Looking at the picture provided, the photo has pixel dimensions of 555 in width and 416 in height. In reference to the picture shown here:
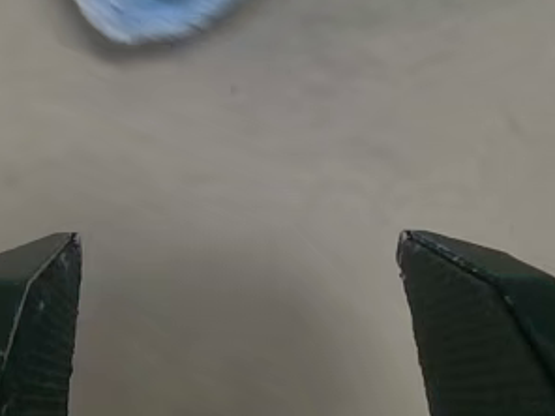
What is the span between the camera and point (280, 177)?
0.168m

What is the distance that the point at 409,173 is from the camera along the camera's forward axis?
17.8 cm

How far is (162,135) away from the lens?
170 millimetres

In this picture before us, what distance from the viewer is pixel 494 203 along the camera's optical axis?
179mm

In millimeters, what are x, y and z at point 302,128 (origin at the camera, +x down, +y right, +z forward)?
(-19, 6, 178)

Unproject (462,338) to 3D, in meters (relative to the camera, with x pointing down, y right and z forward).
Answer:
(0.015, 0.020, 0.087)

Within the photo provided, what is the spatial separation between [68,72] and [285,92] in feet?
0.178

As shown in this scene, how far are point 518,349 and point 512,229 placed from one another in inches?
4.16

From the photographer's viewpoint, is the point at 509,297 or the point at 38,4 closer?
the point at 509,297

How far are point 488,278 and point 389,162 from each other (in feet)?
0.320

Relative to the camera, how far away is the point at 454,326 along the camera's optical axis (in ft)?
0.294

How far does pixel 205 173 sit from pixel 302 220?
24mm

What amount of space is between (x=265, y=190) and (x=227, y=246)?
0.057 ft

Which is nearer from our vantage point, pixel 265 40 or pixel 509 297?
pixel 509 297

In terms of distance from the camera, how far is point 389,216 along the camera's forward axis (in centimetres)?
16.8

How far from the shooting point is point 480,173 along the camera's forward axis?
0.605 ft

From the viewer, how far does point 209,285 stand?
0.483 ft

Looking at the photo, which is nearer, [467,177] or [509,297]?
[509,297]

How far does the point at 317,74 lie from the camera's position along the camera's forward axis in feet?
0.624

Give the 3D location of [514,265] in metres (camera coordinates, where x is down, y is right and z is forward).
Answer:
(0.006, 0.026, 0.088)

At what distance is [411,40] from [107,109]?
0.085m
